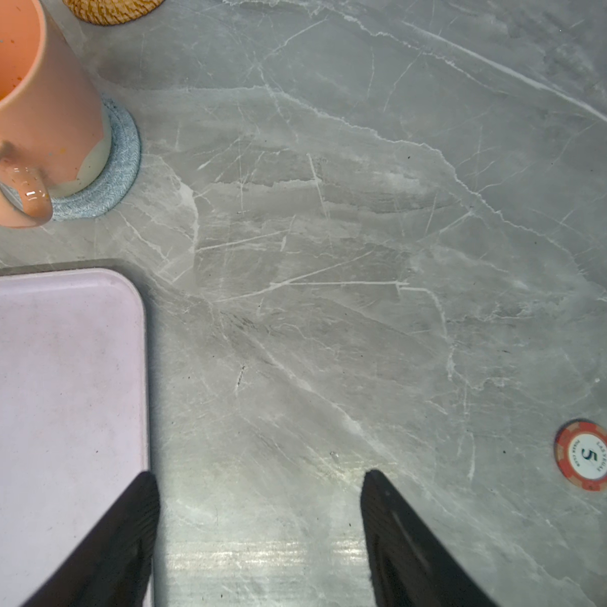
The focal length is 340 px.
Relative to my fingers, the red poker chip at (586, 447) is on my right.
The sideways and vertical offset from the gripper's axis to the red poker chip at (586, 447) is 21.5 centimeters right and 9.7 centimeters down.
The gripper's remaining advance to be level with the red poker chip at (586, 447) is 9.2 centimeters.
